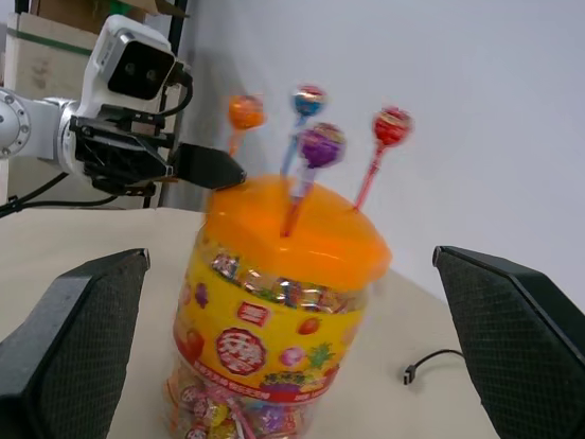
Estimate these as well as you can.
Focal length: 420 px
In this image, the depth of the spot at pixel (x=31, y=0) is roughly 38 in.
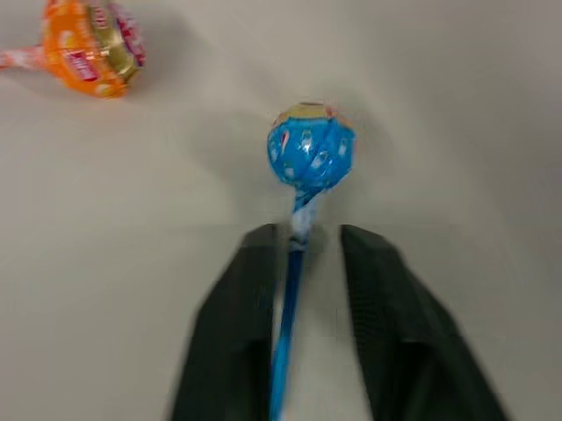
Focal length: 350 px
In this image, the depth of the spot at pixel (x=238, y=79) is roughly 5 in.
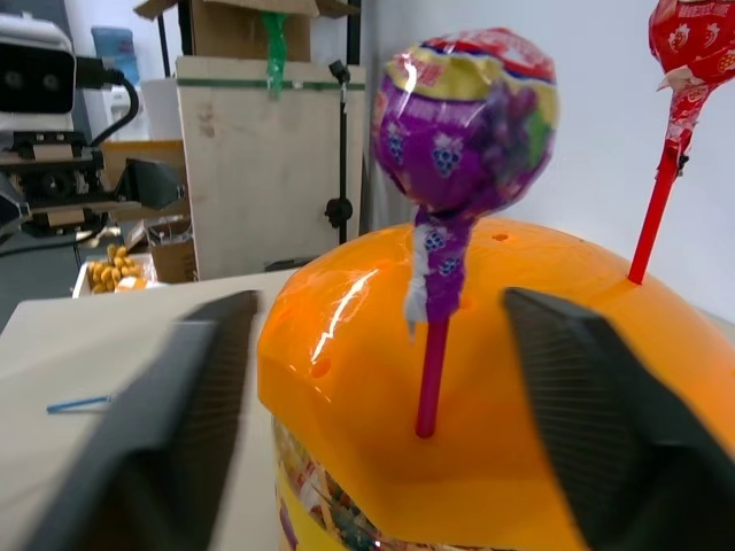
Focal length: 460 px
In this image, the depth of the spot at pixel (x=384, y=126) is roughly 3 in.
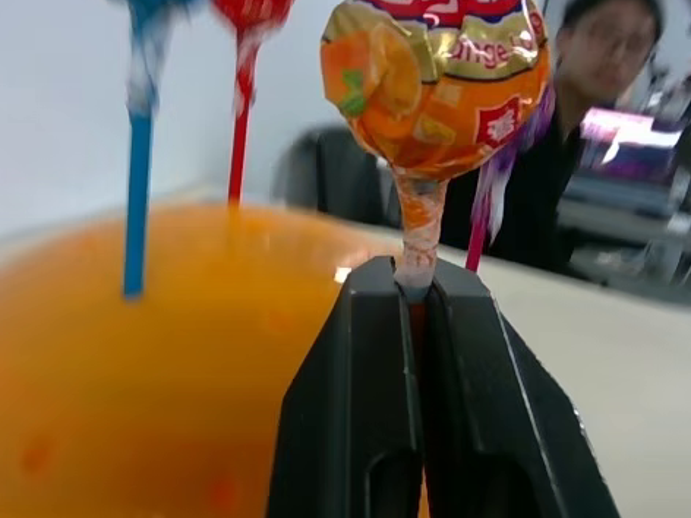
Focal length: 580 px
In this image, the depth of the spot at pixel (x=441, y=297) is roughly 3 in.
